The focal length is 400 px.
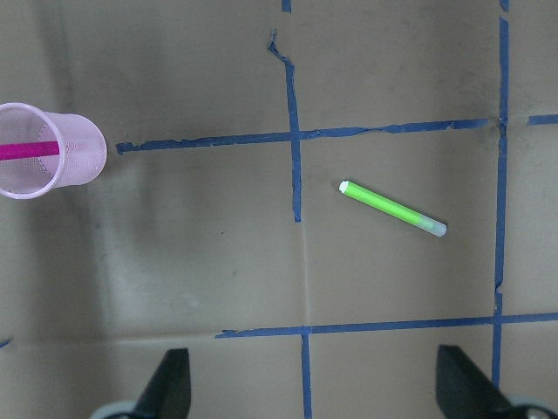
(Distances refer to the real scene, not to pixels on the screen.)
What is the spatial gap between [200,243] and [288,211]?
11.3cm

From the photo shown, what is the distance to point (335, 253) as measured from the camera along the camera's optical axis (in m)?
0.487

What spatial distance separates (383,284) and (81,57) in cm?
44.1

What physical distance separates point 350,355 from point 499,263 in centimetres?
21.3

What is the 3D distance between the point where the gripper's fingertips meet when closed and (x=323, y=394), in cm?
40.2

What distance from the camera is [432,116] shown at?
1.510 feet

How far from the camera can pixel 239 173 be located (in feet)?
1.557

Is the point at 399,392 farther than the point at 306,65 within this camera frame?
Yes

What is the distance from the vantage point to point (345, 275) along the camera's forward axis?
491 mm

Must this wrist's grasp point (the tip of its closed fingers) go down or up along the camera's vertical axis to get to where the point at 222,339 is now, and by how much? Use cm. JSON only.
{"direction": "down", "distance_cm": 10.6}

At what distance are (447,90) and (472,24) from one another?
75 mm

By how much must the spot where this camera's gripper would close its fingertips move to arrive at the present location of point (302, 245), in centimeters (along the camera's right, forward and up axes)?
(1.1, 32.7, 1.3)

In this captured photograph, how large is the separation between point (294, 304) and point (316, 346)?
0.204ft

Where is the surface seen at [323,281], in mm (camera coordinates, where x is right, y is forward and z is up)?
(48, 493, -91)

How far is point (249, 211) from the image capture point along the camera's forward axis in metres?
0.482

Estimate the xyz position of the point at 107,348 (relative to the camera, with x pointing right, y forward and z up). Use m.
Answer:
(-0.225, 0.513, -0.180)

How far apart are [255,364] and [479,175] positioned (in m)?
0.357

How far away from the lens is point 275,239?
19.14 inches

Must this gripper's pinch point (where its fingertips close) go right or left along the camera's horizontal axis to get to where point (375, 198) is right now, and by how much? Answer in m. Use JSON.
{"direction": "right", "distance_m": 0.095}

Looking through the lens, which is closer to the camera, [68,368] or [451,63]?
[451,63]

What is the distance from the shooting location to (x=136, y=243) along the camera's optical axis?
490mm

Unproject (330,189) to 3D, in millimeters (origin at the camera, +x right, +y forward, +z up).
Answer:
(54, 476, 20)

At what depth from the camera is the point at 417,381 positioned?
512mm

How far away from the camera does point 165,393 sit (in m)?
0.115
